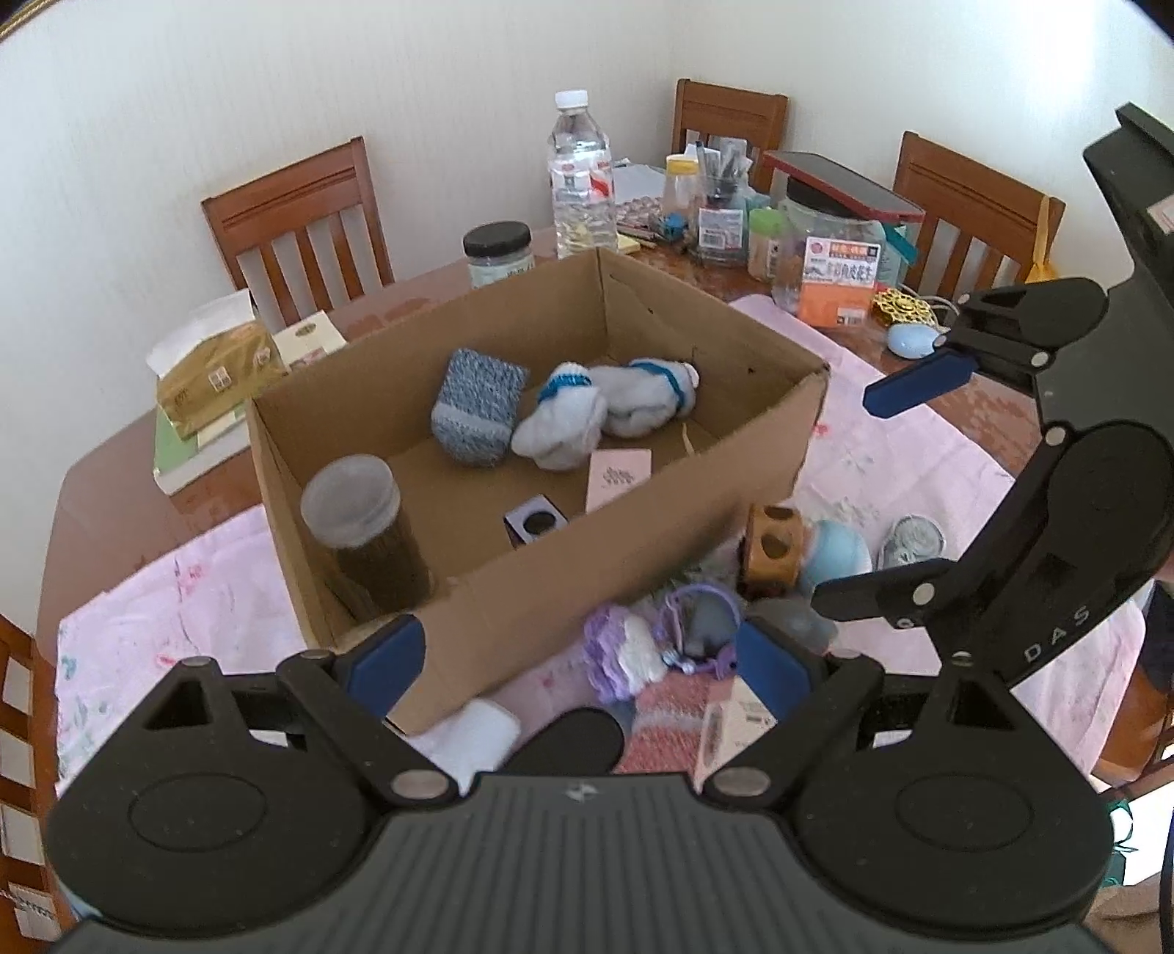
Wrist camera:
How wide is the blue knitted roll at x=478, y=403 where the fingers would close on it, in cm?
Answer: 5.9cm
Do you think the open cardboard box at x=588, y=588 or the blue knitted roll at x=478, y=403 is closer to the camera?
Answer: the open cardboard box
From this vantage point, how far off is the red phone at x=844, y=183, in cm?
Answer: 38.4cm
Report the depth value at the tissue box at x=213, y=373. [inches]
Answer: 16.5in
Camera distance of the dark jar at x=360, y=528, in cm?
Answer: 25.1cm
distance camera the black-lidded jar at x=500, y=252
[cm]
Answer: 50.9cm
